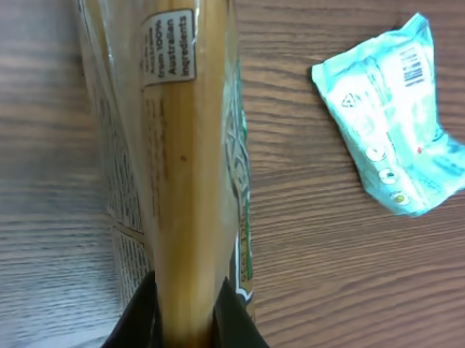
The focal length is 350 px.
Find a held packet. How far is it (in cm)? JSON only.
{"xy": [394, 124], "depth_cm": 23.5}
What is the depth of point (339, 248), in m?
0.261
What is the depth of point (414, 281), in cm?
29.4
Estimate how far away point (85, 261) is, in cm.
19.9
